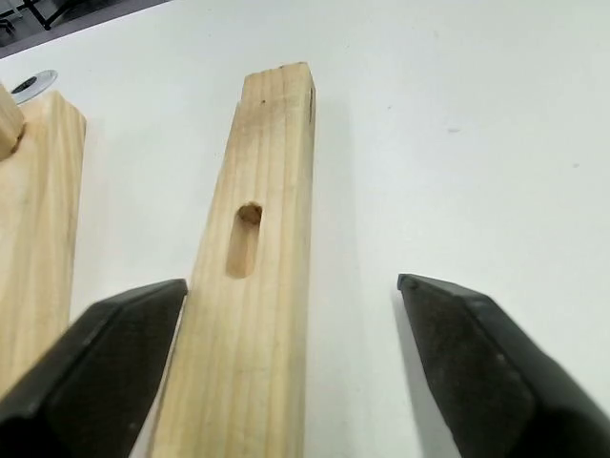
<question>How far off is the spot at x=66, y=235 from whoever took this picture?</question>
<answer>5.7 in</answer>
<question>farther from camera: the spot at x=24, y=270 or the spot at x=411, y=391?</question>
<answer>the spot at x=24, y=270</answer>
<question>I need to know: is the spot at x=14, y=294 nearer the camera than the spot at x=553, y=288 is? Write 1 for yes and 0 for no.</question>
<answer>0</answer>
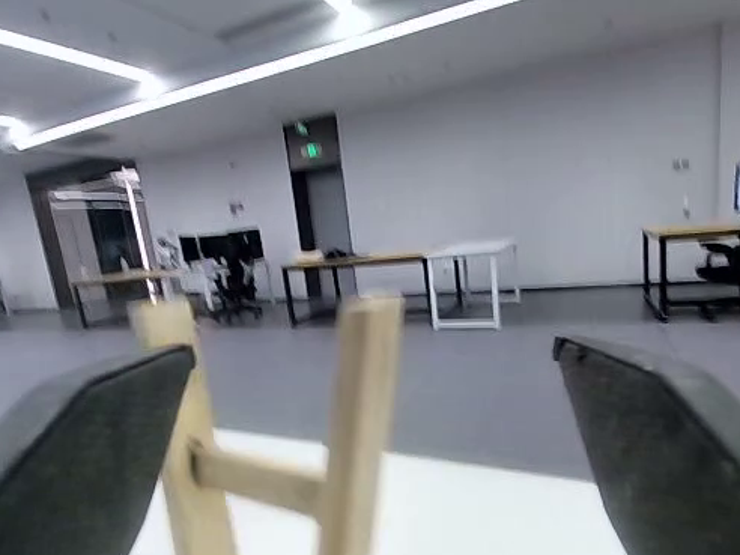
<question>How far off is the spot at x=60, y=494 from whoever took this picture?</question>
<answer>2.4 in</answer>
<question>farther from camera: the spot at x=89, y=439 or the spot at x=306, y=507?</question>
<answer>the spot at x=306, y=507</answer>
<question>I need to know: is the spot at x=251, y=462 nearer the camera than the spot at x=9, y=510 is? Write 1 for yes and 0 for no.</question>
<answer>0</answer>
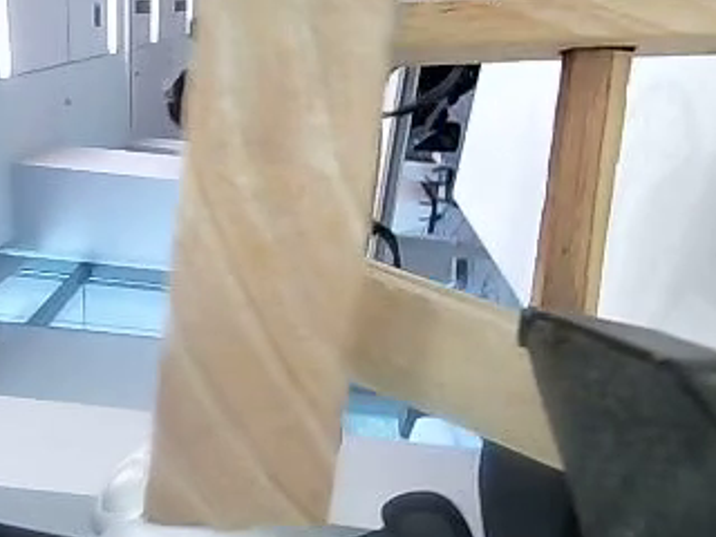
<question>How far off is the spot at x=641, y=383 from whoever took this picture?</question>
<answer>3.0 in</answer>
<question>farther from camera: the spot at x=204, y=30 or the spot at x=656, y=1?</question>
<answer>the spot at x=656, y=1</answer>
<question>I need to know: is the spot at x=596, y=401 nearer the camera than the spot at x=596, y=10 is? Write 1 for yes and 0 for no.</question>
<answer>1</answer>
